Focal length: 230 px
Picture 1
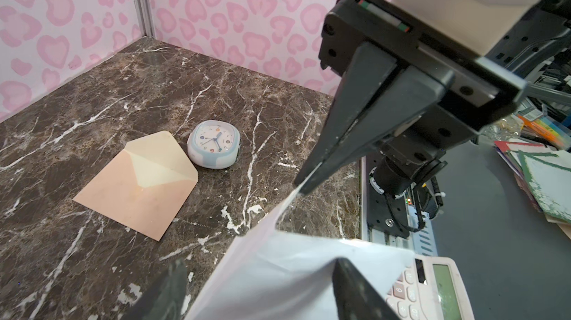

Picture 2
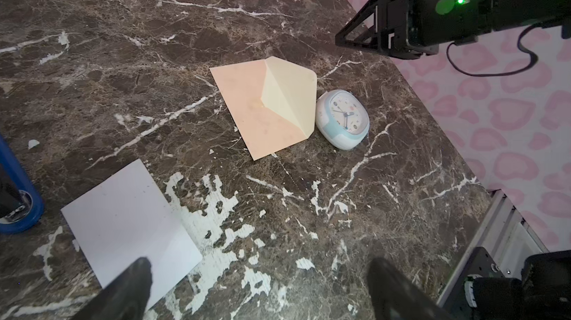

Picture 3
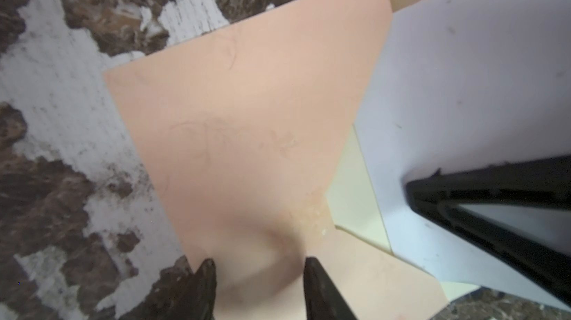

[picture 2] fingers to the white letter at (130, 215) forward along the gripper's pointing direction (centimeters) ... 12
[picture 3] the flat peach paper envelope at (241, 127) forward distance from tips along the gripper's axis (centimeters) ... 2
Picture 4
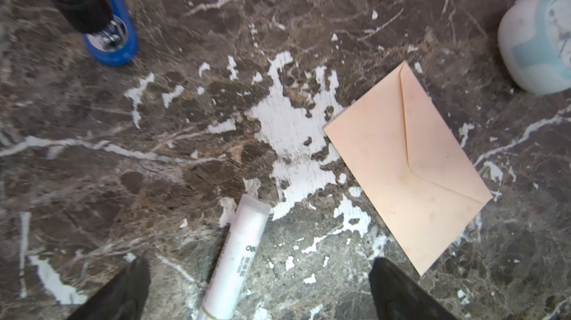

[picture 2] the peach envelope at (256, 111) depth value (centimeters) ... 38
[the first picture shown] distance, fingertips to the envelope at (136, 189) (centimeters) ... 37
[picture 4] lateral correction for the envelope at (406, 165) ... right
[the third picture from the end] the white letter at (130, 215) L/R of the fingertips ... left
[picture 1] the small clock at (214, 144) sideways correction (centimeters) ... left by 8
